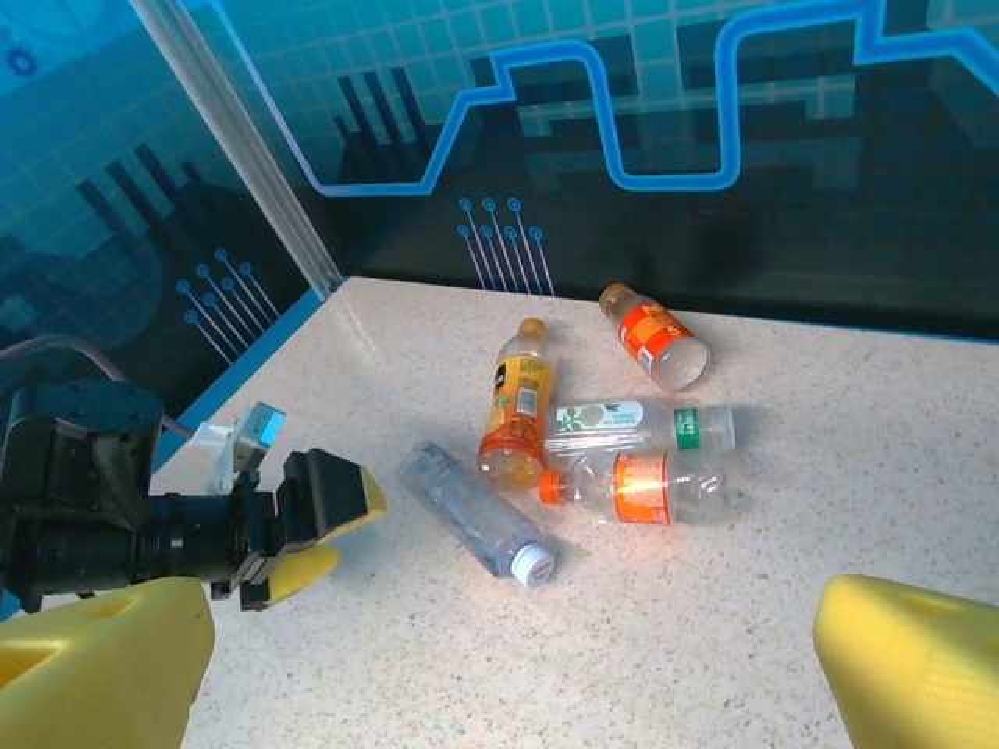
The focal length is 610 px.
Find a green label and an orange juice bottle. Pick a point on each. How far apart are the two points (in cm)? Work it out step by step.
Green label: at (684, 417), depth ≈ 51.4 cm
Orange juice bottle: at (511, 451), depth ≈ 53.9 cm
Gap in the image plane ≈ 14.9 cm
Depth gap = 53.9 − 51.4 = 2.5 cm
Distance = √(gap in the image plane² + depth gap²) = √(14.9² + 2.5²) = 15.1 cm
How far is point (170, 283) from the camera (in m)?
0.829
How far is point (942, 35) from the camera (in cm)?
42.0
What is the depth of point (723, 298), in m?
0.668
